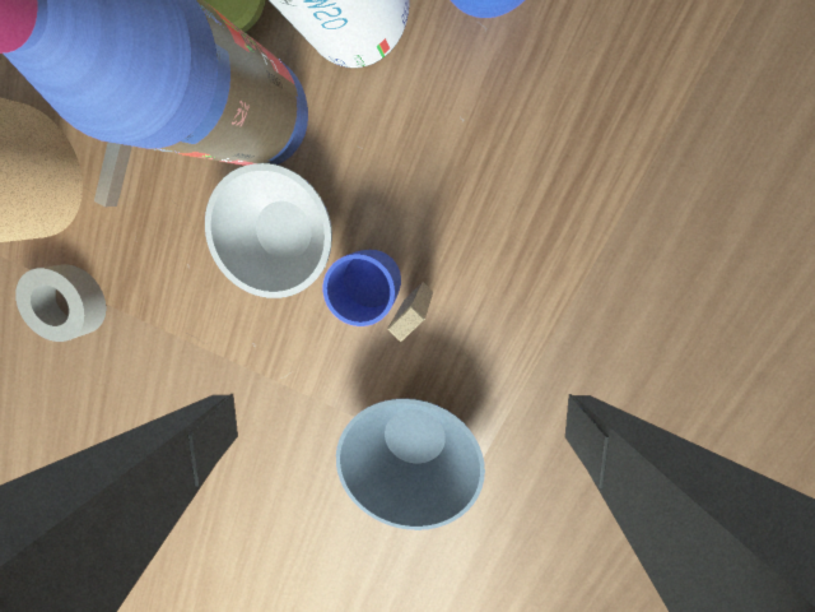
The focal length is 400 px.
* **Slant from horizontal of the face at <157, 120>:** 59 degrees
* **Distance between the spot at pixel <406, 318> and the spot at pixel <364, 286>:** 73 millimeters
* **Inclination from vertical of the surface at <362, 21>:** 0 degrees
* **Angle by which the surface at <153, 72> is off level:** 58 degrees
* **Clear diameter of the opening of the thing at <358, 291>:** 40 millimeters
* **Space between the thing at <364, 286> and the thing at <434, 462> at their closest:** 51 millimeters
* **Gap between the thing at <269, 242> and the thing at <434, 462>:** 88 millimeters
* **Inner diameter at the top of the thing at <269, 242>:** 76 millimeters
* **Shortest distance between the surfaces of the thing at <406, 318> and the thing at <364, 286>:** 4 millimeters
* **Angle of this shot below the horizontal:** 74 degrees
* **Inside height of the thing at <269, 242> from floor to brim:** 25 millimeters
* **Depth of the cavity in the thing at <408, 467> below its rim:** 37 millimeters
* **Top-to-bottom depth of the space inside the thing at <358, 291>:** 33 millimeters
